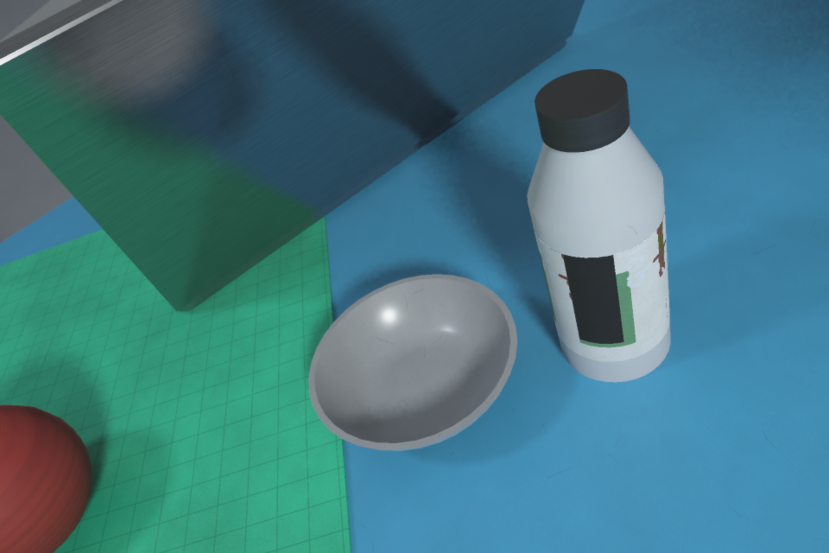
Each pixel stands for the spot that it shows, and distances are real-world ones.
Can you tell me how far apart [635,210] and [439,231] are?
0.597ft

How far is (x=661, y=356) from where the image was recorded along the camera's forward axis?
0.281 metres

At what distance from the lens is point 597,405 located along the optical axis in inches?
10.98

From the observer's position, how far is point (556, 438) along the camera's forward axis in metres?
0.274

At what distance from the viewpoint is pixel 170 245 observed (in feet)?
1.119

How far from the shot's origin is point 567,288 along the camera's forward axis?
0.828 feet

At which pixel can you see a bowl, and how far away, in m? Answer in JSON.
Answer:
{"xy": [413, 362], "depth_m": 0.321}

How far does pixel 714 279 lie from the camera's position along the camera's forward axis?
1.008 ft

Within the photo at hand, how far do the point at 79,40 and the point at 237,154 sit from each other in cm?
11.0

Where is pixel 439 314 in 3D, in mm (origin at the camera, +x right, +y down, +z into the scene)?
(13, 20, 328)

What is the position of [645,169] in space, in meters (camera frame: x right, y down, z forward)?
(0.080, -0.037, 0.223)

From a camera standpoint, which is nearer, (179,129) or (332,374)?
(179,129)

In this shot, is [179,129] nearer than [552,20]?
Yes

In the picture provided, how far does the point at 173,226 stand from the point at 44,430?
11.1 cm

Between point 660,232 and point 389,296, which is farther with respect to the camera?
point 389,296

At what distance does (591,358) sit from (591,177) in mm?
92

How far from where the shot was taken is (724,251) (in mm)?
318

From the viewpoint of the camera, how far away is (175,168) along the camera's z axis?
0.974 feet
